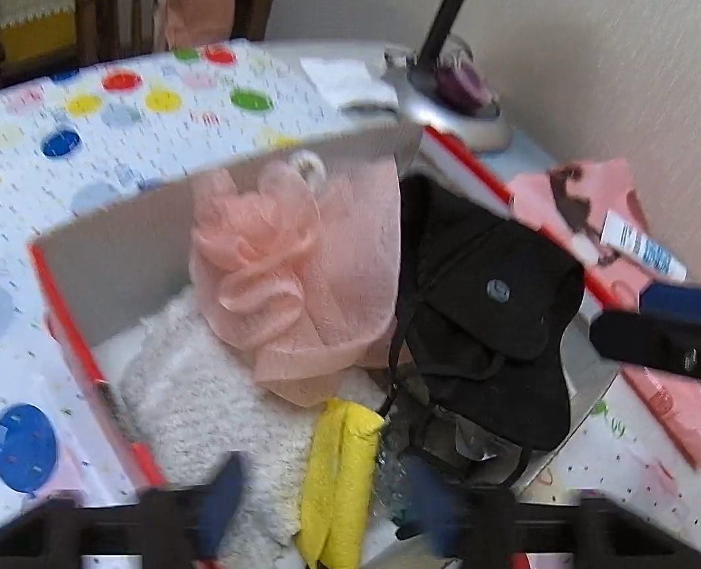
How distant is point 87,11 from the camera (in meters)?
0.710

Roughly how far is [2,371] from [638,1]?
75.7 cm

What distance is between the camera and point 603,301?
0.949ft

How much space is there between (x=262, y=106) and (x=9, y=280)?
0.311 meters

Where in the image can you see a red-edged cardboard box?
(81, 327)

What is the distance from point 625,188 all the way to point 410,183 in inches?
17.48

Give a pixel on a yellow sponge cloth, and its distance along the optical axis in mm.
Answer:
[340, 486], 213 mm

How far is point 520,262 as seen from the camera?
0.865 feet

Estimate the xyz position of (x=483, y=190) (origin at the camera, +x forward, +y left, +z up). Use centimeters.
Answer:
(33.2, -9.2, 6.6)

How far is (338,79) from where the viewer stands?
1.866 ft

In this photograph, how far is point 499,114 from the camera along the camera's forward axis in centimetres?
58.1

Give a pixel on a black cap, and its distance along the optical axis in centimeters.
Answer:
(493,327), 23.6 centimeters

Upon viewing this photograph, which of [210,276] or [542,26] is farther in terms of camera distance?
[542,26]

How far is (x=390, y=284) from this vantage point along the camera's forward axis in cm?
21.3

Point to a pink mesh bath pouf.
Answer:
(294, 281)

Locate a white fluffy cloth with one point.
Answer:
(201, 407)

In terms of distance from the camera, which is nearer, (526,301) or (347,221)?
(347,221)

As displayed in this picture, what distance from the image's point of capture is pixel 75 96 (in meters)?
0.437

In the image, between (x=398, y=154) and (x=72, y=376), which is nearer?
(x=72, y=376)

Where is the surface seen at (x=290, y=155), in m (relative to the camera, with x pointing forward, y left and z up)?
(0.288, 0.035, 0.077)

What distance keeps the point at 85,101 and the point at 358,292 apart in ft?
1.313

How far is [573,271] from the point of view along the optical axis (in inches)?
10.25
